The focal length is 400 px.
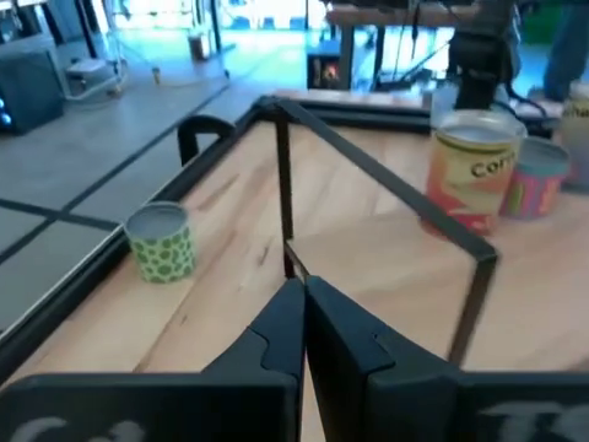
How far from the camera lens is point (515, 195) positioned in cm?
38.6

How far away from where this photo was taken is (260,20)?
4183mm

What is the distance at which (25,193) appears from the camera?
2105 millimetres

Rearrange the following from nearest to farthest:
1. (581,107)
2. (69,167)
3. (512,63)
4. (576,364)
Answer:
(576,364) → (581,107) → (512,63) → (69,167)

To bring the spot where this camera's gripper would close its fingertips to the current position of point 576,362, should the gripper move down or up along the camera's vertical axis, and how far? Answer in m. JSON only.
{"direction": "down", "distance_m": 0.072}

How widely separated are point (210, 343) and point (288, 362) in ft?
0.966

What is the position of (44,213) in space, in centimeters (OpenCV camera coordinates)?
(-128.6, -4.1, 194.2)

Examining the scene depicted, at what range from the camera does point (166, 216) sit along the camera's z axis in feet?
1.305

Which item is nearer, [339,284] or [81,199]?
[339,284]

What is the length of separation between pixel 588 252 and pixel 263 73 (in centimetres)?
366.5

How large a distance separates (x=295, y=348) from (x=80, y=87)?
13.256ft

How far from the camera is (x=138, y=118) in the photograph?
2.945 metres

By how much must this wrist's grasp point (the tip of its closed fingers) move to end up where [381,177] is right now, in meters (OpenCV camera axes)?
(0.040, -0.041, 0.090)

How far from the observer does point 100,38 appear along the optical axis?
392.9 centimetres

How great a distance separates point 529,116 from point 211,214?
0.510 m

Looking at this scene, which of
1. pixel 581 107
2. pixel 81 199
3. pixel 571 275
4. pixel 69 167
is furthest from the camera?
pixel 69 167

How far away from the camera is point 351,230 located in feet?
1.268

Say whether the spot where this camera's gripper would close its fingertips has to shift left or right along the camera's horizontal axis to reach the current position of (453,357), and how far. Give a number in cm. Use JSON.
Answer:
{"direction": "right", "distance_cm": 7.0}

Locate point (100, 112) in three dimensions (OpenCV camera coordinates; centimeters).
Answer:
(-157.3, -87.7, 309.4)

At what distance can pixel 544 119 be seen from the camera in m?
0.629

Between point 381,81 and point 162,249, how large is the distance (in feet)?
8.382

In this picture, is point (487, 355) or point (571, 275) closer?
point (487, 355)

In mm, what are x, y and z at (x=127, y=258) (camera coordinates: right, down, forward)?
(-185, 41, 424)

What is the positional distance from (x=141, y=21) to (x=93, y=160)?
2.511 m

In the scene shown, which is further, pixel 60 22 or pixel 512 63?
pixel 60 22

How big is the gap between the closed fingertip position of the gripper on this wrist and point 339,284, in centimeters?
22.4

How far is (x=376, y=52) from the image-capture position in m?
2.807
